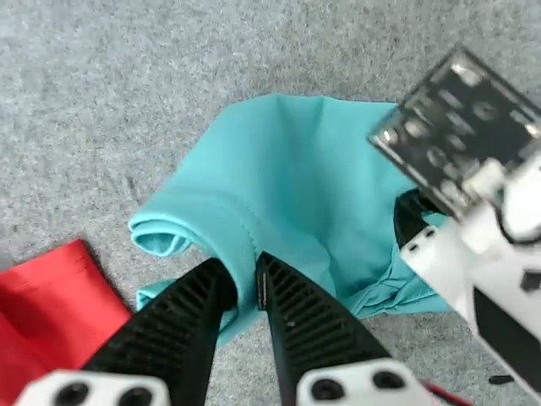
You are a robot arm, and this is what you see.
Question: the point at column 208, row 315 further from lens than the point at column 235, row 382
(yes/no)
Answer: No

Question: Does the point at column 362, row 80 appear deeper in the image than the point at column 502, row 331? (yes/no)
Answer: Yes

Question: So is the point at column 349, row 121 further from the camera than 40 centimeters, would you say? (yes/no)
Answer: No

